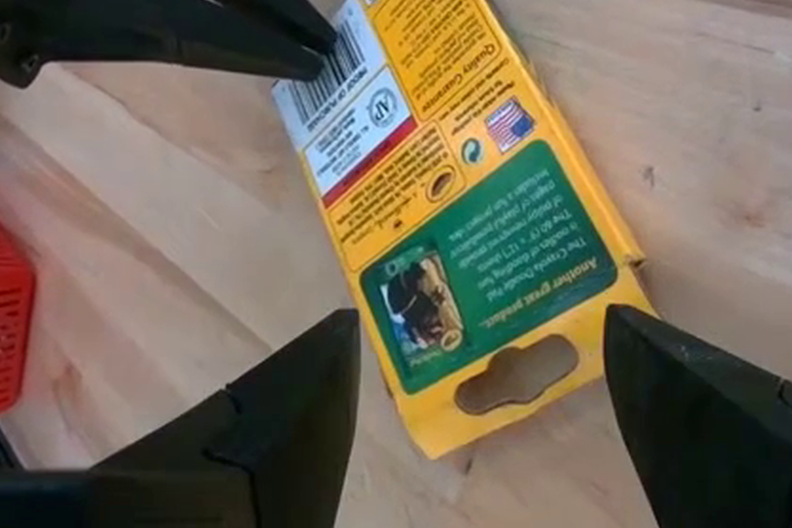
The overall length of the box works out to 11.0 centimeters.
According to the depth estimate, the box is 13.5 centimeters from the camera.
